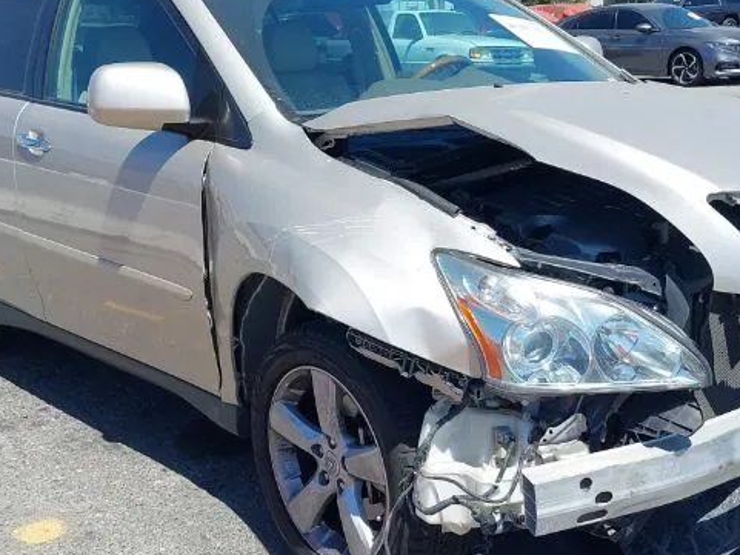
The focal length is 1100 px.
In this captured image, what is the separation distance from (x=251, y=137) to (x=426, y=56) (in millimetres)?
947

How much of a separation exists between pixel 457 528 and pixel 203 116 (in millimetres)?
1607

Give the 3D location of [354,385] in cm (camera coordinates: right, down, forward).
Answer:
(-4, 29, 300)

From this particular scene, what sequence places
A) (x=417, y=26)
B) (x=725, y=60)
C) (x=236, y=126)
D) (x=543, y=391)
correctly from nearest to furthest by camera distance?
(x=543, y=391) → (x=236, y=126) → (x=417, y=26) → (x=725, y=60)

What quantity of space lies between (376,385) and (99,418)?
7.35 ft

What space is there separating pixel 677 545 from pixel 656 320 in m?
0.72

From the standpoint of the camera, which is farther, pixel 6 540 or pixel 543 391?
pixel 6 540

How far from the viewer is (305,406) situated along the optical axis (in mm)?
3356

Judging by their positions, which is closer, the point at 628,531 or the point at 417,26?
the point at 628,531

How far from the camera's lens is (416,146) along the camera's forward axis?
3467 mm

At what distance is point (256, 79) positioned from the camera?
356 centimetres

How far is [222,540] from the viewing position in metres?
3.72

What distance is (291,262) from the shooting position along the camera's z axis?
10.2ft

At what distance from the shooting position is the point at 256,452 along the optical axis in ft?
11.5

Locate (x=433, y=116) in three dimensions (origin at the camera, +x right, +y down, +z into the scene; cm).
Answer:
(18, -45, 309)

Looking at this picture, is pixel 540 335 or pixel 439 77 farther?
pixel 439 77

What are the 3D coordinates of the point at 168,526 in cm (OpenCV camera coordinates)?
(-70, 87, 382)

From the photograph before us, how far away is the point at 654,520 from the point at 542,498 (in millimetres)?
704

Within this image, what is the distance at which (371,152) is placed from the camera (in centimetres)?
339

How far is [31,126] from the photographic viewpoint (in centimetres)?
437

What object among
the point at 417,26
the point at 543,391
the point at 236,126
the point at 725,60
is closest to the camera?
the point at 543,391

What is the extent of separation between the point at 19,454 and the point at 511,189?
239 cm

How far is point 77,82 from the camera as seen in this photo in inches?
169
